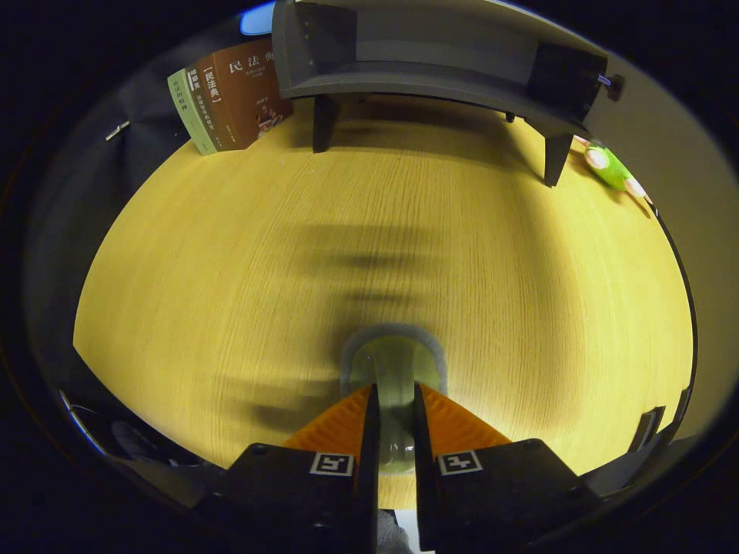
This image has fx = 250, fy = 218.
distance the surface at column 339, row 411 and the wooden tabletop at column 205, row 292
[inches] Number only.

6.8

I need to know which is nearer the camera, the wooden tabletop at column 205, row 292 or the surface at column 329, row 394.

surface at column 329, row 394

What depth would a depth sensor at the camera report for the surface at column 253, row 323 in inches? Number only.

7.2

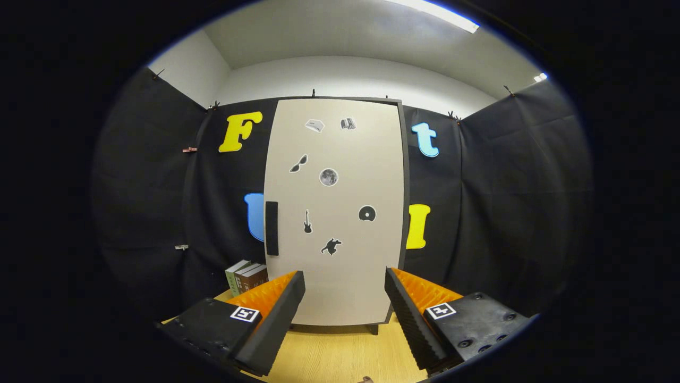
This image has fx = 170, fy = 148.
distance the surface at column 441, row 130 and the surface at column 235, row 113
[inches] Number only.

56.0

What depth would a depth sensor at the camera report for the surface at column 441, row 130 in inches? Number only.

40.1

